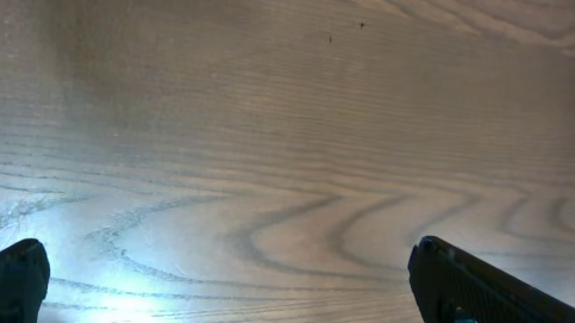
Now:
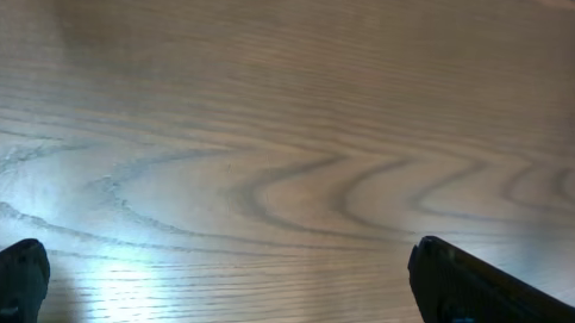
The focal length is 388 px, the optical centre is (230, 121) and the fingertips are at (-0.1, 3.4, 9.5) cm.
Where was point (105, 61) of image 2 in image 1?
[104, 115]
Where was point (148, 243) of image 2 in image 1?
[147, 292]
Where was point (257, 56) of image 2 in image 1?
[249, 104]
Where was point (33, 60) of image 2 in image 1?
[35, 117]
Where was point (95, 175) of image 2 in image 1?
[95, 226]
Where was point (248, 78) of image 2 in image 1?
[241, 125]
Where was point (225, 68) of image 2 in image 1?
[219, 117]
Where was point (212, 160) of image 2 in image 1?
[209, 207]
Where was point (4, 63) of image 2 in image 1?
[7, 122]
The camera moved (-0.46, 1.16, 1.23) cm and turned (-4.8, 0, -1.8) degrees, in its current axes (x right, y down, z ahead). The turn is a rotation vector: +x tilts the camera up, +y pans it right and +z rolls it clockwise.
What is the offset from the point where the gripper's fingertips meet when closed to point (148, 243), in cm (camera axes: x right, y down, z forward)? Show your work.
Match in image 1: (147, 292)
Lens distortion: small
With the camera's turn undone = (147, 292) rotated by (4.8, 0, 1.8) degrees = (145, 252)
Parallax in y = 252 - 243 = 9 px, too small to triangulate
Depth ~ 30.4 cm
Right of the camera = (x - centre x) * depth / focal length = (148 - 230) * 30.4 / 388 = -6.4 cm
Down from the camera = (y - centre y) * depth / focal length = (243 - 121) * 30.4 / 388 = 9.6 cm
Offset = (right, down, depth) - fingertips = (-6.4, 9.6, 30.4) - (-0.1, 3.4, 9.5) = (-6.3, 6.2, 20.9) cm
Between the fingers? no
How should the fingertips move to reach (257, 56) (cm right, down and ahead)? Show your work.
Match in image 1: (249, 104)
Lens distortion: small
With the camera's turn undone = (249, 104) rotated by (4.8, 0, 1.8) degrees = (250, 72)
Parallax in y = 72 - 56 = 16 px
Pixels from centre = 72 - 121 = -49 px
Depth = (focal length * move down - pixels from centre * move ahead) / parallax = (388 * 1.16 - (-49) * 1.23) / 16 = (450.08 - (-60.27)) / 16 = 510.35 / 16 = 31.9 cm
Right of the camera = (x - centre x) * depth / focal length = (257 - 230) * 31.9 / 388 = 2.2 cm
Down from the camera = (y - centre y) * depth / focal length = (56 - 121) * 31.9 / 388 = -5.3 cm
Offset = (right, down, depth) - fingertips = (2.2, -5.3, 31.9) - (-0.1, 3.4, 9.5) = (2.3, -8.7, 22.4) cm
Between the fingers? no
